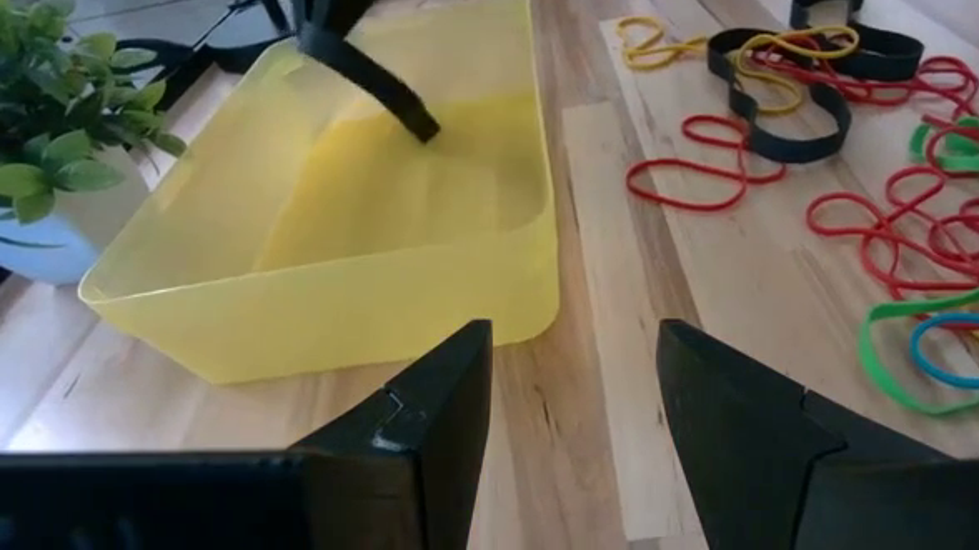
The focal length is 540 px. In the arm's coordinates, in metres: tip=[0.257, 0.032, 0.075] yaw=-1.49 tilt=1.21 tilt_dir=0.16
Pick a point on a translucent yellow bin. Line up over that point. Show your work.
Translucent yellow bin: pixel (327, 239)
Spot straight below the gripper: (624, 531)
Error right in the picture: about -0.150 m
Error up in the picture: about 0.168 m
Picture right, in the arm's axes = (cos(yaw), sin(yaw)) = (cos(-1.49), sin(-1.49)) = (0.081, -0.997)
Picture up, in the arm's axes = (-sin(yaw), cos(yaw)) = (0.997, 0.081)
Move = error right * picture right + error up * picture up = -0.150 * (0.081, -0.997) + 0.168 * (0.997, 0.081) = (0.155, 0.163) m
Target = tip + move = (0.257, 0.032) + (0.155, 0.163) = (0.412, 0.195) m
Length of the move = sqrt(0.155^2 + 0.163^2) = 0.225 m
Lined up already (within 0.02 m)? 0.225 >= 0.02, so no
